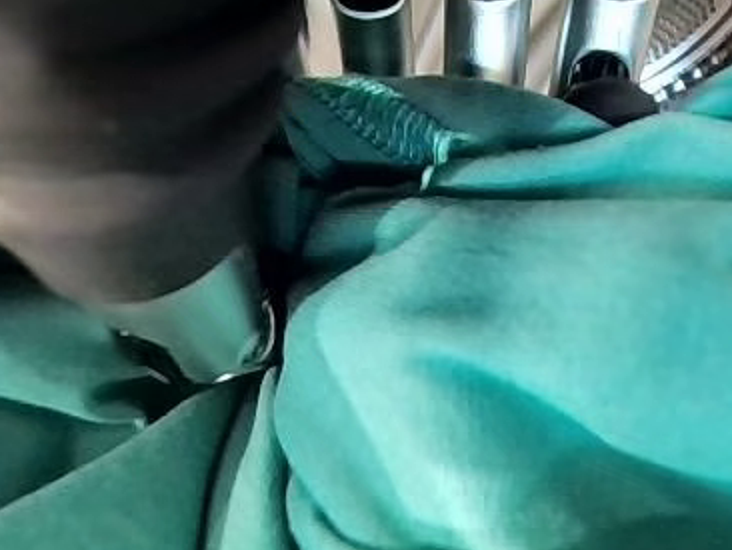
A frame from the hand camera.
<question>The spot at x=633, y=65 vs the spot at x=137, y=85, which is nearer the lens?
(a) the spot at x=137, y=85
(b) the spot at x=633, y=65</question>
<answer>(a)</answer>
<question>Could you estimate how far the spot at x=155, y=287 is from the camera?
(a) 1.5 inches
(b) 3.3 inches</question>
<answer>(b)</answer>
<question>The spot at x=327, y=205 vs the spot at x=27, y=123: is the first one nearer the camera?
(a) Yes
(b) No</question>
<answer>(b)</answer>
